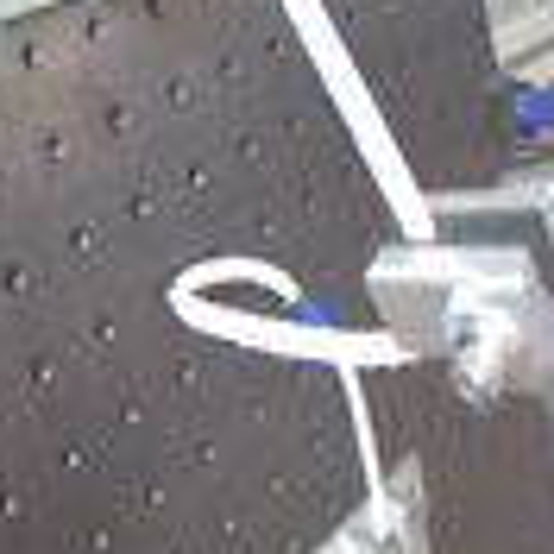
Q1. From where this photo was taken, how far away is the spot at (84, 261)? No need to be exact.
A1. Somewhere near 8 inches.

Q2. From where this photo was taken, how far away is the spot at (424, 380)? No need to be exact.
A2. Somewhere near 13 inches.

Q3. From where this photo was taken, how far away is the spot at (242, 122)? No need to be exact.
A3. Somewhere near 10 inches.

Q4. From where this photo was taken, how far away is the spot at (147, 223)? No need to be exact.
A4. Somewhere near 9 inches.

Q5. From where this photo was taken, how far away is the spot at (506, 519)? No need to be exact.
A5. Somewhere near 15 inches.

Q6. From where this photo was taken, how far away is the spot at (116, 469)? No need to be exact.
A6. Somewhere near 9 inches.

